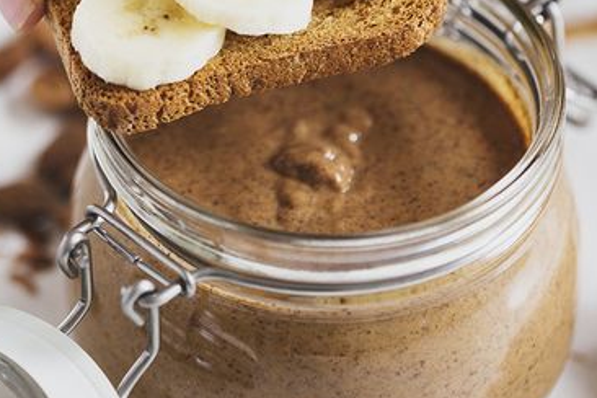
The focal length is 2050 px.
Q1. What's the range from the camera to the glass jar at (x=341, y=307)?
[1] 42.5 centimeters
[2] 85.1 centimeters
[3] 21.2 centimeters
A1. [1]

